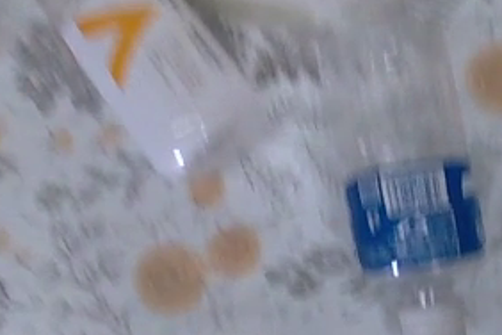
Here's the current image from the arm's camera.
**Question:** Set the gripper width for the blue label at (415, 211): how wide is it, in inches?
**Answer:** Approx. 2.3 in.

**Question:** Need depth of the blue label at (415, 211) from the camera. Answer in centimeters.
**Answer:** Approx. 31.7 cm.

